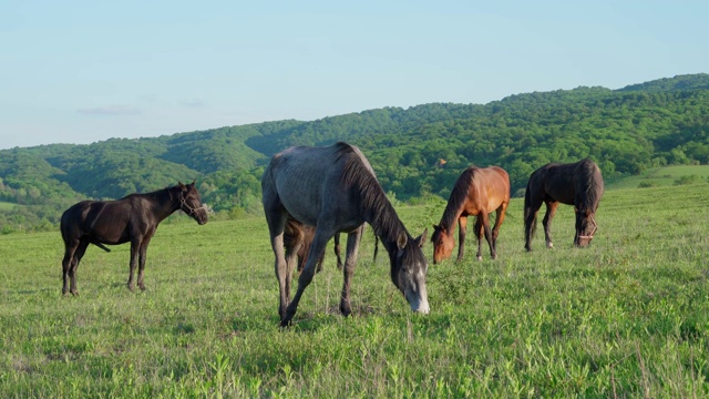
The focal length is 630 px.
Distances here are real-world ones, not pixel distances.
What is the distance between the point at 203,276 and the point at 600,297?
36.7 ft

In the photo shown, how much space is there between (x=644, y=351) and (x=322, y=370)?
2.41 metres

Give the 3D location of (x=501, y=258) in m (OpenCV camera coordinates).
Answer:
(3.20, 1.29, 13.70)

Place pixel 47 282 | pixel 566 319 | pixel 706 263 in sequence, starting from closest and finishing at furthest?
1. pixel 566 319
2. pixel 706 263
3. pixel 47 282

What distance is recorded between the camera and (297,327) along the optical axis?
23.7 feet

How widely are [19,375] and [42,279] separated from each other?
584 inches

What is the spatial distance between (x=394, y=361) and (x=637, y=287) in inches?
163

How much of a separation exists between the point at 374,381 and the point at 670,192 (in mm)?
44267

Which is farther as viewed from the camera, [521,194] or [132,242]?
[521,194]

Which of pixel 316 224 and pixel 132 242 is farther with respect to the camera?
pixel 132 242

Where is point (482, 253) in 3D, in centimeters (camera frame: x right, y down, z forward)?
(340, 143, 1667)

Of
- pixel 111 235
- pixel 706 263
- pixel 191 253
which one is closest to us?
pixel 706 263

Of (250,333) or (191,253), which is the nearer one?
(250,333)

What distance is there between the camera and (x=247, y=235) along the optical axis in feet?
126

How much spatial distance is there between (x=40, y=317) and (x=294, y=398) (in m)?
7.45

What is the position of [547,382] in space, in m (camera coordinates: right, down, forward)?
(1.25, 1.19, 4.07)

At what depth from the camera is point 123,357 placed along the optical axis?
6.09m

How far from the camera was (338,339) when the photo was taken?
590 cm

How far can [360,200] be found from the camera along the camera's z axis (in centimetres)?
749

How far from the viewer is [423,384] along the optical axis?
14.4 ft

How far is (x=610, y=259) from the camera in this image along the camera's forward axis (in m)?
10.2

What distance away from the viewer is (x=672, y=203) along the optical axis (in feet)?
114

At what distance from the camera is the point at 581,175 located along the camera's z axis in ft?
54.3
